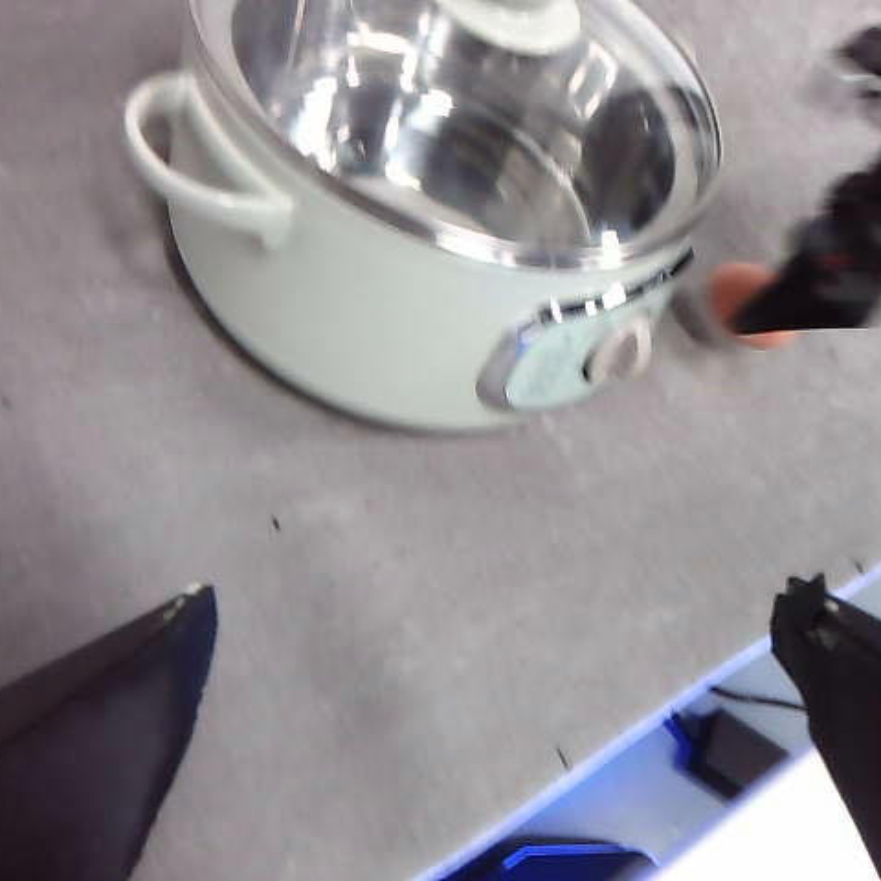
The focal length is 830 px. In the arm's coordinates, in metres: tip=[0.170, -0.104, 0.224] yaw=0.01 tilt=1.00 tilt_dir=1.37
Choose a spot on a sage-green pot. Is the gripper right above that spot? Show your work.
Sage-green pot: at (338, 312)
Where the gripper would land: (313, 846)
Error right in the picture ≈ -0.024 m, ignoring height (the point only appears right of the landing spot because of the viewpoint)
Error up in the picture ≈ 0.177 m
Picture right, in the arm's axes = (cos(yaw), sin(yaw)) = (cos(0.01), sin(0.01)) = (1.000, 0.010)
Picture up, in the arm's axes = (-sin(yaw), cos(yaw)) = (-0.010, 1.000)
Move = error right · picture right + error up · picture up = -0.024 · (1.000, 0.010) + 0.177 · (-0.010, 1.000) = (-0.026, 0.177) m
Goal = tip + move = (0.170, -0.104) + (-0.026, 0.177) = (0.144, 0.073) m
Distance to move = √((-0.026)² + 0.177²) = 0.179 m
Lined up (within 0.02 m)? 0.179 ≥ 0.02, so no
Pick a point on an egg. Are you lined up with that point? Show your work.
Egg: at (742, 298)
Where the gripper would land: (313, 846)
Error right in the picture ≈ 0.206 m
Error up in the picture ≈ 0.293 m
Picture right, in the arm's axes = (cos(yaw), sin(yaw)) = (cos(0.01), sin(0.01)) = (1.000, 0.010)
Picture up, in the arm's axes = (-sin(yaw), cos(yaw)) = (-0.010, 1.000)
Move = error right · picture right + error up · picture up = 0.206 · (1.000, 0.010) + 0.293 · (-0.010, 1.000) = (0.203, 0.295) m
Goal = tip + move = (0.170, -0.104) + (0.203, 0.295) = (0.373, 0.191) m
Distance to move = √(0.203² + 0.295²) = 0.358 m
Lined up (within 0.02 m)? 0.358 ≥ 0.02, so no
